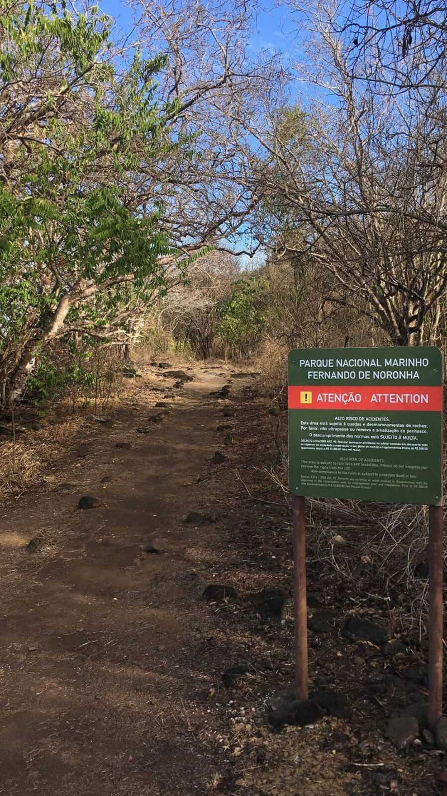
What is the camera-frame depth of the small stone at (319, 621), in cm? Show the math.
Edge pixels: (307, 621), (334, 621)
True size across the line of sight ≈ 18.0 cm
Apparent size = 334 - 307 = 27 px
Focal length ≈ 570 px
Distance from the camera = focal length * true size / apparent size = 570 * 18.0 / 27 = 380.0 cm
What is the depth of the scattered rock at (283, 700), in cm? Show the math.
Edge pixels: (267, 705), (295, 696)
True size across the line of sight ≈ 15.8 cm
Apparent size = sqrt((295 - 267)^2 + (705 - 696)^2) = 29 px
Distance from the camera = focal length * true size / apparent size = 570 * 15.8 / 29 = 310.6 cm
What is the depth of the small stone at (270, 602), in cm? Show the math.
Edge pixels: (254, 598), (286, 598)
True size across the line of sight ≈ 22.7 cm
Apparent size = 286 - 254 = 32 px
Distance from the camera = focal length * true size / apparent size = 570 * 22.7 / 32 = 404.3 cm
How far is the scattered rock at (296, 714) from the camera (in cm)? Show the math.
Edge pixels: (267, 716), (324, 713)
True size across the line of sight ≈ 28.9 cm
Apparent size = sqrt((324 - 267)^2 + (716 - 713)^2) = 57 px
Distance from the camera = focal length * true size / apparent size = 570 * 28.9 / 57 = 289.0 cm
